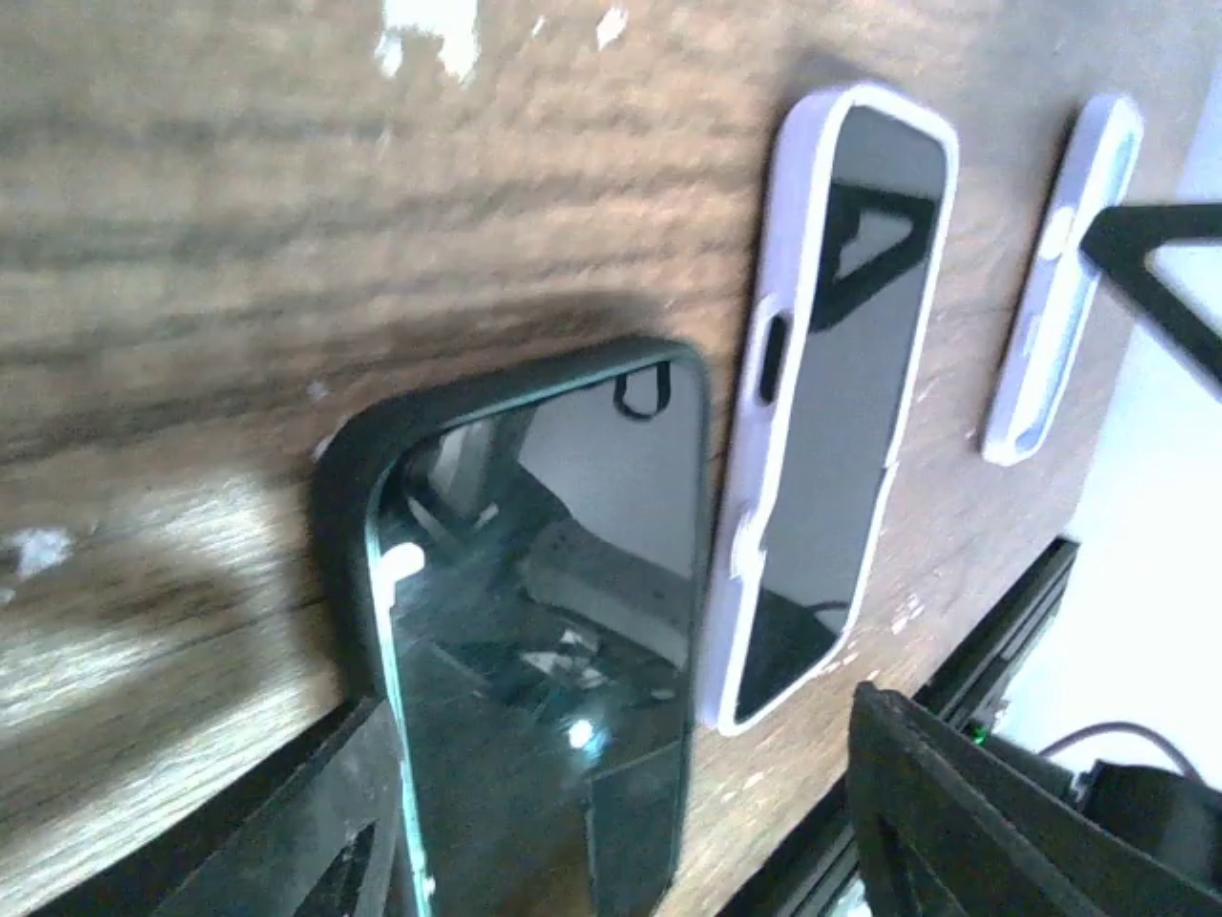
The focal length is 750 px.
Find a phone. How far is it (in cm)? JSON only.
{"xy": [867, 161], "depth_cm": 15.6}
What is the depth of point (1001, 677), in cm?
48.8
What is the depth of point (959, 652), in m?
0.463
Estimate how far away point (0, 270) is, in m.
0.068
